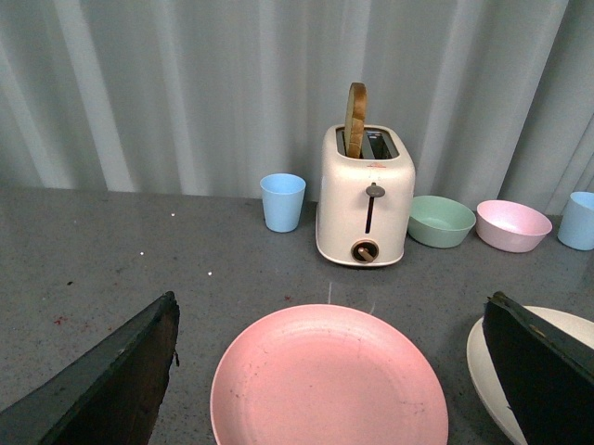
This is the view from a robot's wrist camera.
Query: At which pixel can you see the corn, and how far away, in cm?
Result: Not in view.
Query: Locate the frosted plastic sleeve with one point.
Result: Not found.
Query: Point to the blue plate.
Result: Blue plate not found.
Query: Which would the camera see as farther away: the pink plate seen at <327, 380> or point <86, 90>?
Result: Point <86, 90>.
